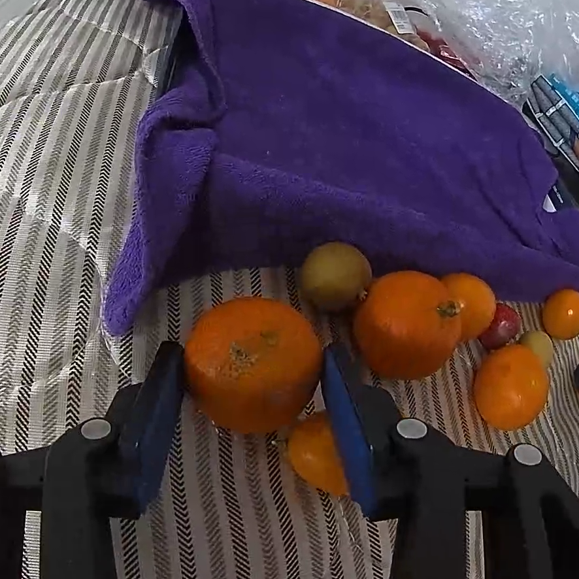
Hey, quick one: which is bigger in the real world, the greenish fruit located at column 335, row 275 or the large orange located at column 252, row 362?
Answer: The large orange.
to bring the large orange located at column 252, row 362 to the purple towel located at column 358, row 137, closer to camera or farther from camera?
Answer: Farther.
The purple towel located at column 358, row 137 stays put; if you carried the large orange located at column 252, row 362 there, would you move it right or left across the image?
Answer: Right.
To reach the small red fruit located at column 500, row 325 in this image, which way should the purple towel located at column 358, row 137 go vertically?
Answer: Down.
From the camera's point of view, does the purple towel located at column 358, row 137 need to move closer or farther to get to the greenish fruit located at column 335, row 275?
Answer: Closer.
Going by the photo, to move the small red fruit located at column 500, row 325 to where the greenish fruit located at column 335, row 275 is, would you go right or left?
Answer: Left.
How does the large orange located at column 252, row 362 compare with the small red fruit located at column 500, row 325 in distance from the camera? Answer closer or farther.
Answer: Closer.
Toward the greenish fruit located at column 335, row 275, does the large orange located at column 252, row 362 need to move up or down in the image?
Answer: Up.
